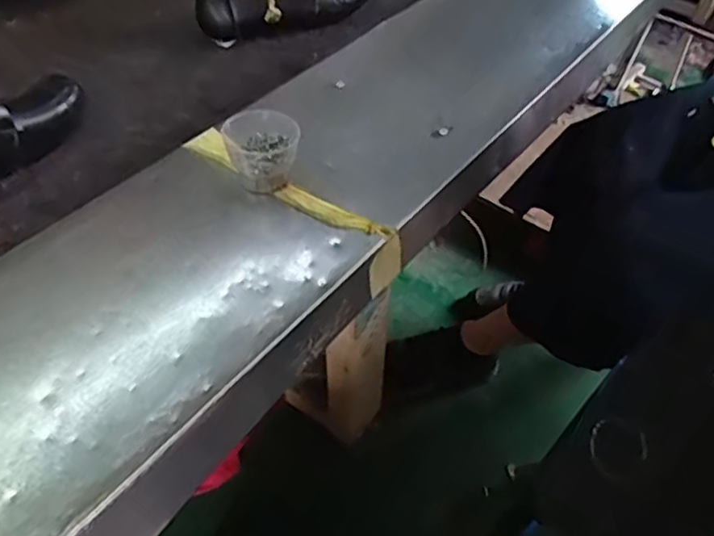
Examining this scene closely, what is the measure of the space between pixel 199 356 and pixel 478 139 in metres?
0.370

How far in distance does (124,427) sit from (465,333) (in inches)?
31.68

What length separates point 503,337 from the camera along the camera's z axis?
1068mm

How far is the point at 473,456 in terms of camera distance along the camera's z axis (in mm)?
1202

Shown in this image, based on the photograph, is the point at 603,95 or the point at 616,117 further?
the point at 603,95

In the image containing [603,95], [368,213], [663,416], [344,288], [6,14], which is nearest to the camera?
[344,288]

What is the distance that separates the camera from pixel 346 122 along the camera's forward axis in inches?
28.23

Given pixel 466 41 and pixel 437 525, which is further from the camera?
pixel 437 525

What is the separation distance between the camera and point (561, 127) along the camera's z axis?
1543 millimetres

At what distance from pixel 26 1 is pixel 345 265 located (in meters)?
0.705

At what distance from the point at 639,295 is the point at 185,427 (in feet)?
2.954

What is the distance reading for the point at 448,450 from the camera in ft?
3.948

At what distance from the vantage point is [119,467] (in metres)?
0.401

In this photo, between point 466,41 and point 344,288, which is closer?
point 344,288

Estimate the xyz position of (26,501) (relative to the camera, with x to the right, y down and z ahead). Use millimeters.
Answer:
(-194, 137, 390)

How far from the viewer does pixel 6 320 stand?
473mm

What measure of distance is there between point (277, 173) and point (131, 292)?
0.157 meters

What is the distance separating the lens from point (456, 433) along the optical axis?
3.986 feet

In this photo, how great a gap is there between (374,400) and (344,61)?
0.630 metres

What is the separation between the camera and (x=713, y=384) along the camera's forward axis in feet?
2.220

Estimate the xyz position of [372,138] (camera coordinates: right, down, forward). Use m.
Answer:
(0.017, -0.144, 0.718)

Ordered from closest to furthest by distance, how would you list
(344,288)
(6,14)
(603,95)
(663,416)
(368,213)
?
(344,288), (663,416), (368,213), (6,14), (603,95)

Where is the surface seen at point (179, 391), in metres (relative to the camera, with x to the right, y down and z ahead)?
(-0.118, 0.082, 0.437)
